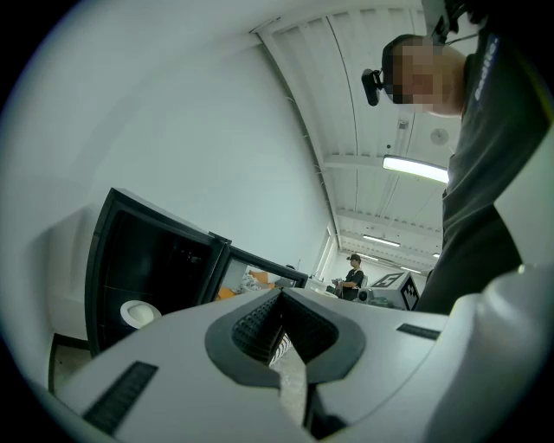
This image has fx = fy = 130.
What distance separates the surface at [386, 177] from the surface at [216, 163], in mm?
Approx. 2443 millimeters
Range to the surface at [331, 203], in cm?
Approx. 293.6 centimeters
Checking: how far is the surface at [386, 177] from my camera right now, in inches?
Approx. 69.1 inches
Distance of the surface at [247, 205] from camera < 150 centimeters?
Yep
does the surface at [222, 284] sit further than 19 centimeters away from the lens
Yep
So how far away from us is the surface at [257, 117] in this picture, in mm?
Approx. 1012 millimeters
